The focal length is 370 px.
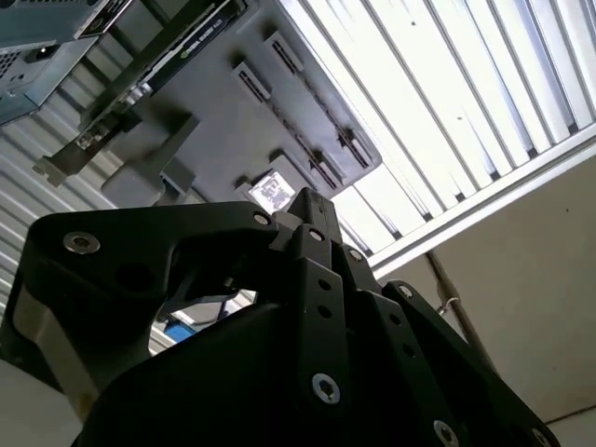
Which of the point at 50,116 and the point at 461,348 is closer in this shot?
the point at 461,348

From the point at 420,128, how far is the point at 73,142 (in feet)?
0.980

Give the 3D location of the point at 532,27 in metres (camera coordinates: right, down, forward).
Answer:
(0.199, -0.165, 0.308)

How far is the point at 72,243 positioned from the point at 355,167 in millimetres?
317

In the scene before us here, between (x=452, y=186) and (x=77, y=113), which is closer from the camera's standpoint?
(x=77, y=113)

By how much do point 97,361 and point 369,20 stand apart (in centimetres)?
32.2

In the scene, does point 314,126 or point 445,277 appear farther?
point 445,277

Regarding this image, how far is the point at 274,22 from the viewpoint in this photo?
300 millimetres

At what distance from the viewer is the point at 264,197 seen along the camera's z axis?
376mm

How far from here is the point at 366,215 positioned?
40.7 cm

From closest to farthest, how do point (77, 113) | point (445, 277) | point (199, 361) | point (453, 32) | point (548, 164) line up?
point (199, 361)
point (453, 32)
point (77, 113)
point (548, 164)
point (445, 277)

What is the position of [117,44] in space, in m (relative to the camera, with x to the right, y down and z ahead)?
(-0.154, -0.154, 0.314)

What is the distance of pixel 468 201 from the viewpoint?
399 mm

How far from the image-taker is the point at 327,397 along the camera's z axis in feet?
0.202

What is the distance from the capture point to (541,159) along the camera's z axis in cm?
37.4

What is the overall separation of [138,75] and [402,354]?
0.260 m

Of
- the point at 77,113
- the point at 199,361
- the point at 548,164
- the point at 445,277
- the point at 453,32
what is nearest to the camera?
the point at 199,361

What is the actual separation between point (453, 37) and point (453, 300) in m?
0.404

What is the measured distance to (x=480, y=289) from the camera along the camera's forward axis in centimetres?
109.2

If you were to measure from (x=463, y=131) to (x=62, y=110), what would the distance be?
0.383m

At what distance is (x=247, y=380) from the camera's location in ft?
0.216

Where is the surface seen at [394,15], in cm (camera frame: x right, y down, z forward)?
(8.1, -17.2, 30.2)

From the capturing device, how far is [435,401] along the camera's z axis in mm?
68
